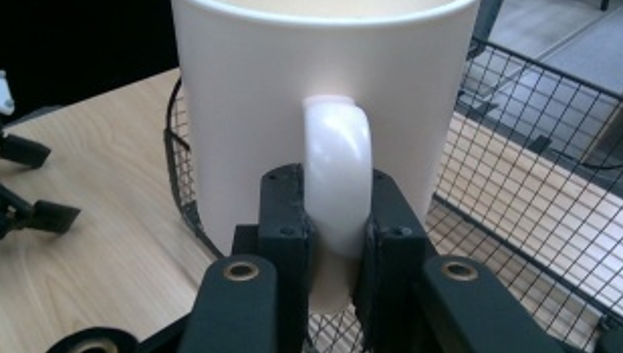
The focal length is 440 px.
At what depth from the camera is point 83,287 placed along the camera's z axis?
329 mm

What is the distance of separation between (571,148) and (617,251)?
1.209 metres

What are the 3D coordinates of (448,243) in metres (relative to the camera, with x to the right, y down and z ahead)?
(0.121, 0.059, 0.395)

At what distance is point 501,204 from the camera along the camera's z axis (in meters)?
0.441

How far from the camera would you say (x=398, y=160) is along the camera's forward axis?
0.340ft

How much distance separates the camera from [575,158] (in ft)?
4.718

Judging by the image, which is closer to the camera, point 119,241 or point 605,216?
point 119,241

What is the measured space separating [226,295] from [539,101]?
68.26 inches

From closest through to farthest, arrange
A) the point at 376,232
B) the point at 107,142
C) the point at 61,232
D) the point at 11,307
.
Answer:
the point at 376,232, the point at 11,307, the point at 61,232, the point at 107,142

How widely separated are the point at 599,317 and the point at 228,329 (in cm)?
39.3

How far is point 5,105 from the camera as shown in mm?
293

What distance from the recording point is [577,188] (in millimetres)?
468

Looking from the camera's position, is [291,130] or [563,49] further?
[563,49]

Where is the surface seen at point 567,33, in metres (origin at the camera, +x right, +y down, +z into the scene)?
(1.294, -0.726, 2.277)

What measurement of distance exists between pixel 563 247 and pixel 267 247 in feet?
1.316

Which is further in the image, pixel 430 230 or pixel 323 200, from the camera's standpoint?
pixel 430 230

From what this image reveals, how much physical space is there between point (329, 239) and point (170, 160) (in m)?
0.283

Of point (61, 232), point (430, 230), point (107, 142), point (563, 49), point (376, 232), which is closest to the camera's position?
point (376, 232)

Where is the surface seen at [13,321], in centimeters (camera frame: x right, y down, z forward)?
(-21.6, 10.5, 30.3)

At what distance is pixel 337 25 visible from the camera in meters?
0.081

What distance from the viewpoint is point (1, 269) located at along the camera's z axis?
0.333 metres

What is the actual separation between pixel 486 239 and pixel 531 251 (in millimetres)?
39

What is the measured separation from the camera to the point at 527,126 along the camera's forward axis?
1.469 metres
